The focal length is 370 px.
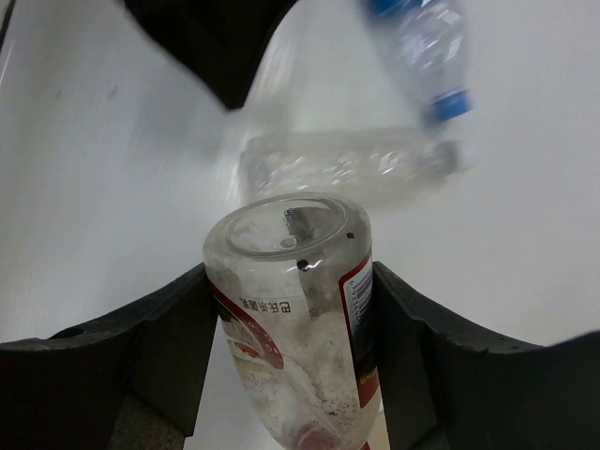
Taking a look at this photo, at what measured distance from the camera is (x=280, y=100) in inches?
13.31

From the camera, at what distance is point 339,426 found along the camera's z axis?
134mm

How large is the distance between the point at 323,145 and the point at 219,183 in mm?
103

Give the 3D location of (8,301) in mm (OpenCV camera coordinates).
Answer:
(-236, 62, 286)

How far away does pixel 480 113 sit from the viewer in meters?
0.394

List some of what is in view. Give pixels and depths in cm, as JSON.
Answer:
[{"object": "red-labelled bottle", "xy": [300, 320], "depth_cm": 11.1}]

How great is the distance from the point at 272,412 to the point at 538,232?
39.8 centimetres

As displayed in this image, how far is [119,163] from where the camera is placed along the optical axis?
305mm

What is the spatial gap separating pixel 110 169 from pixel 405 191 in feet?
0.893

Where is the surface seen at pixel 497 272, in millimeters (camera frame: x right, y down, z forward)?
(209, 55, 404)

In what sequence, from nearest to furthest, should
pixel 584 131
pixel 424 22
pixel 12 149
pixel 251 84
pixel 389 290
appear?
pixel 389 290 < pixel 251 84 < pixel 12 149 < pixel 424 22 < pixel 584 131

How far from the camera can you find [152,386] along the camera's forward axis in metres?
0.084

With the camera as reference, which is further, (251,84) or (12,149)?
(12,149)

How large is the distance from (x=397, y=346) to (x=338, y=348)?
2.3 cm

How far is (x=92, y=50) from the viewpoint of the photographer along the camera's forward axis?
11.73 inches

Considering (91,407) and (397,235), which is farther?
(397,235)

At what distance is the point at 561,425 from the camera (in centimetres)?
4.1

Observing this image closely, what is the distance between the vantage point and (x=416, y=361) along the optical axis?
3.25 inches
